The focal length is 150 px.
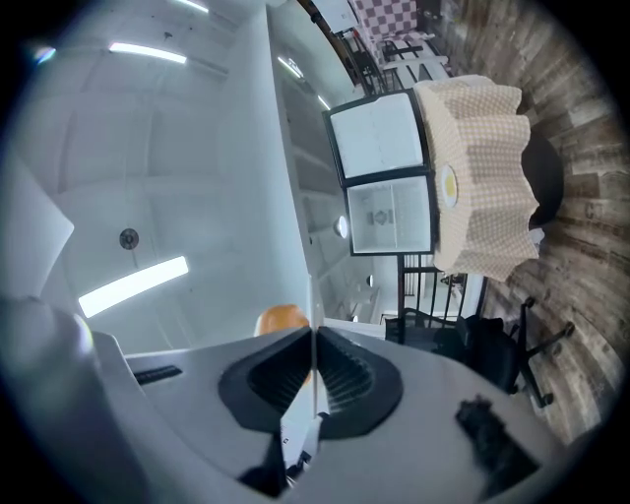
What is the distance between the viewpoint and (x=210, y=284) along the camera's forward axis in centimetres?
216.4

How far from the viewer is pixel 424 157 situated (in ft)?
1.678

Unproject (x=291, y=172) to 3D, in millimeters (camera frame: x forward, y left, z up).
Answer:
(1830, 327, 1053)

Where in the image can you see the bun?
(283, 319)

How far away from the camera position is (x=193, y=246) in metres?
1.977

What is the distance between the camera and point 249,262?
8.651 ft

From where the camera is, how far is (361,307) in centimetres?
469.5

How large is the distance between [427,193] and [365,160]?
342 millimetres

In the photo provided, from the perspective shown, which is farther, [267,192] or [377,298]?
[377,298]

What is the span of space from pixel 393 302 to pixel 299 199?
4952mm

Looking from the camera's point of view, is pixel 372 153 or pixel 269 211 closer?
pixel 372 153

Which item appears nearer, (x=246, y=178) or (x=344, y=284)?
(x=246, y=178)

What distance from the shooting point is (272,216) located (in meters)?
2.104

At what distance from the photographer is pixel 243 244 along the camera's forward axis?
258.0 cm

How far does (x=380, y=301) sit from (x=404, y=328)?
15.323 feet

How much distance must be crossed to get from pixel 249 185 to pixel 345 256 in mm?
3941

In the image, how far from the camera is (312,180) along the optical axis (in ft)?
14.302

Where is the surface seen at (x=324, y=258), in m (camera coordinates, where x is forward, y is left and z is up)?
(4.806, -0.254, -0.213)
